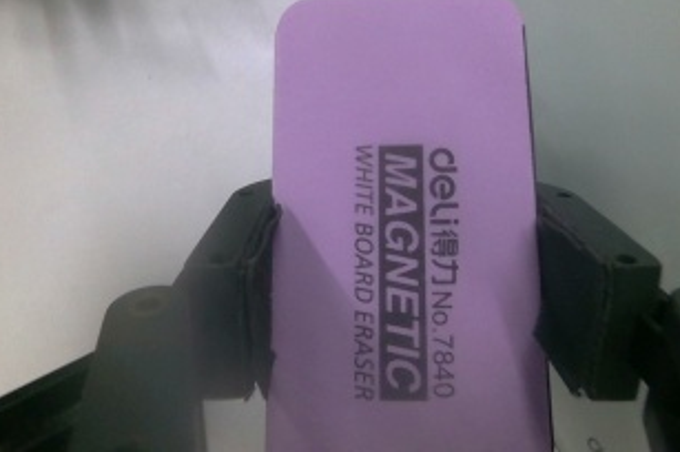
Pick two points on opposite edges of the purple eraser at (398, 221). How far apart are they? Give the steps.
Real span ≈ 4.6 cm
Edge pixels: (282, 221), (534, 221)
Apparent span = 534 - 282 = 252 px
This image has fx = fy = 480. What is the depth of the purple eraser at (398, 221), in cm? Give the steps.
Depth = focal length · real span / apparent span = 480 · 4.6 / 252 = 8.8 cm
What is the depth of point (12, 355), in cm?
16.4
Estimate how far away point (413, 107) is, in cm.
9.1
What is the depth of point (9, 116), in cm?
22.9
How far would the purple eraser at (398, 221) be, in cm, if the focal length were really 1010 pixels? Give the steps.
Depth = focal length · real span / apparent span = 1010 · 4.6 / 252 = 18.4 cm
